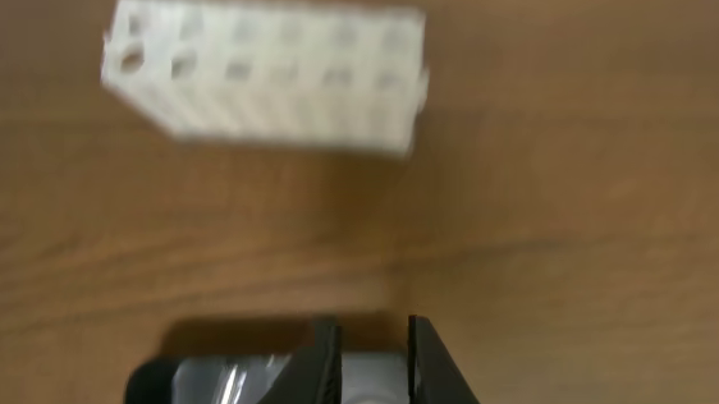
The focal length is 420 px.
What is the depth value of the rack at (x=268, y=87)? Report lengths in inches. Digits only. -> 9.8
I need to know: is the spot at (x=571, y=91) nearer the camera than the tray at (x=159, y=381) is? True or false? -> False
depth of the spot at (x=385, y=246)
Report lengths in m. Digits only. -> 0.305
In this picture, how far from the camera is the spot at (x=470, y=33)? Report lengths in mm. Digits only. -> 342
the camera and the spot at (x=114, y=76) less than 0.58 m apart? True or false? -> True
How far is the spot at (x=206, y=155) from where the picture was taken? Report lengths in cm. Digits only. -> 32.6
